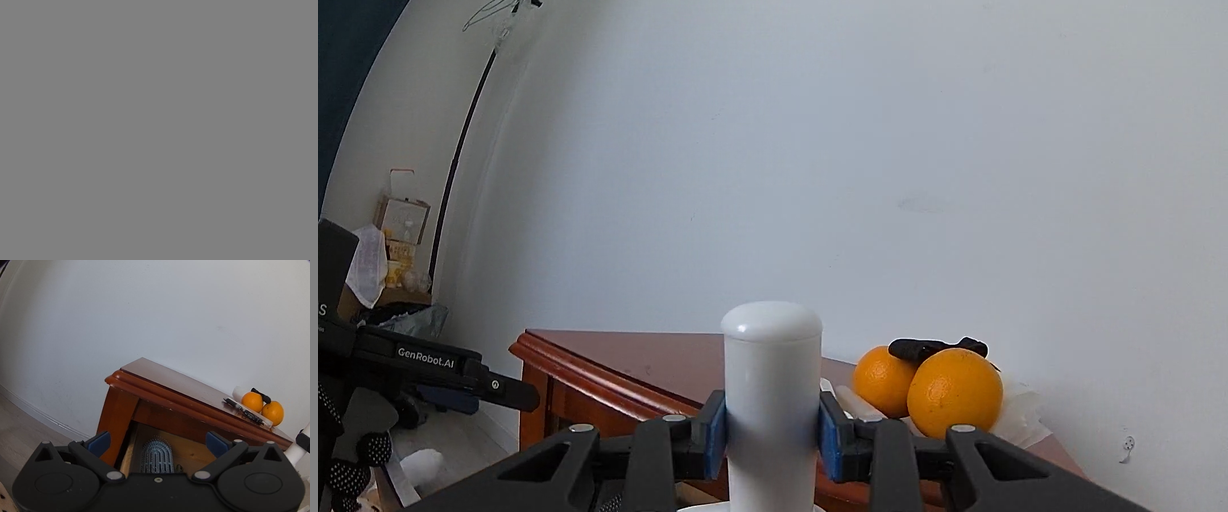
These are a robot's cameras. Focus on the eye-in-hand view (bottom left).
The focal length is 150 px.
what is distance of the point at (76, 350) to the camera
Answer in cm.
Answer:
56.5 centimeters
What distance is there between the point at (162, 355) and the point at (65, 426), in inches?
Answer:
22.6 inches
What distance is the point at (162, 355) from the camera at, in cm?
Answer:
58.0 centimeters
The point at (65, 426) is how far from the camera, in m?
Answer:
0.622 meters
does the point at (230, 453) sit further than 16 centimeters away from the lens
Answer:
no
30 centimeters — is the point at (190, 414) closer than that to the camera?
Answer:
yes
